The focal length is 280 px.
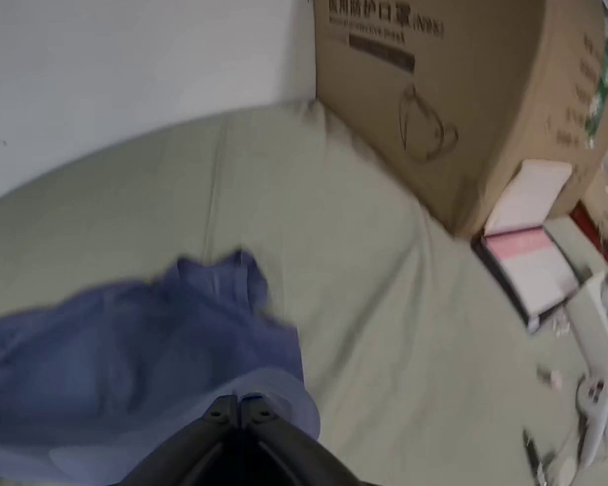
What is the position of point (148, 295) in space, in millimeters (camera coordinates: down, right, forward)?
(63, -192, 305)

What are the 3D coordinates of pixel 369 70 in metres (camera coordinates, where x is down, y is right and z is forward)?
(-0.350, 0.150, 0.506)

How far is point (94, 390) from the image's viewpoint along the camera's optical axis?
21.8 centimetres

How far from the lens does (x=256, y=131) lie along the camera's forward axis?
0.61 meters

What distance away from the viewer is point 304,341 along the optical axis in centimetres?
28.6

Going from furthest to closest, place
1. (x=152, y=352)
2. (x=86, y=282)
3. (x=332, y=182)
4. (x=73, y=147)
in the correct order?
(x=73, y=147), (x=332, y=182), (x=86, y=282), (x=152, y=352)

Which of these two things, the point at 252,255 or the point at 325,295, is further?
the point at 252,255

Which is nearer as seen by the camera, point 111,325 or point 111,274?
point 111,325

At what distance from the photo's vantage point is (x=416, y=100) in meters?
0.42

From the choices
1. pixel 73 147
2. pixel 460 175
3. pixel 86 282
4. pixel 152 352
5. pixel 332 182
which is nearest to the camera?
pixel 152 352

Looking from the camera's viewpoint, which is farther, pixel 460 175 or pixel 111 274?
pixel 460 175

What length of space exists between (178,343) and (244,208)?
0.23 meters

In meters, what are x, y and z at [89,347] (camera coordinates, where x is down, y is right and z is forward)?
(0.121, -0.254, 0.249)

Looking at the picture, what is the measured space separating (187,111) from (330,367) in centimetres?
72.5

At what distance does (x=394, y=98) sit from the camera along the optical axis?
46.9 centimetres

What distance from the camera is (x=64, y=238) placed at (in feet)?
1.23

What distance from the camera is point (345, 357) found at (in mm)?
277

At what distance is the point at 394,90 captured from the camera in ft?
1.52

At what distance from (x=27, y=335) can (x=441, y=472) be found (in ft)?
1.80

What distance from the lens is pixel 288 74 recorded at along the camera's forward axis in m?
0.72

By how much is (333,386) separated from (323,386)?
1.1cm

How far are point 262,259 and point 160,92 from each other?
580mm

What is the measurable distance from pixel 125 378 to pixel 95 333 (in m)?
0.08
